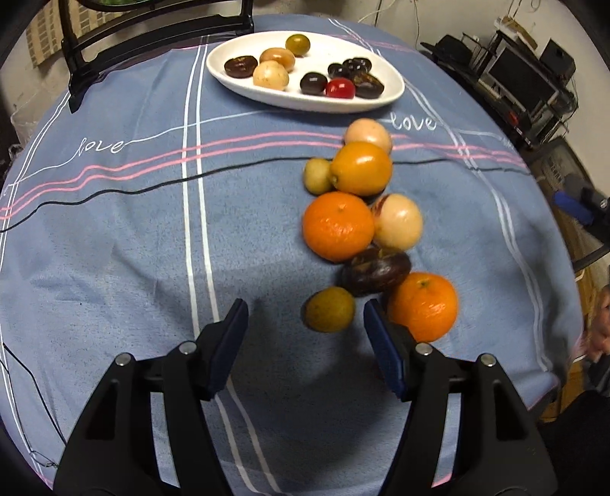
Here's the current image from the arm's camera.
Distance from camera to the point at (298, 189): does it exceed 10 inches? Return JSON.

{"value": false}

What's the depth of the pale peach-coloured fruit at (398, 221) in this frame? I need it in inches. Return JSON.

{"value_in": 5.6}

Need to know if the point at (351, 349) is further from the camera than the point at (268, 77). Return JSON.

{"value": false}

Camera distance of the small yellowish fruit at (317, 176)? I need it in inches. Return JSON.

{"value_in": 6.4}

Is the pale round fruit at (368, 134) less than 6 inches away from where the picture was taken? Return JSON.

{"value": false}

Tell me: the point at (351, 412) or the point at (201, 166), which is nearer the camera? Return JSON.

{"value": "point at (351, 412)"}

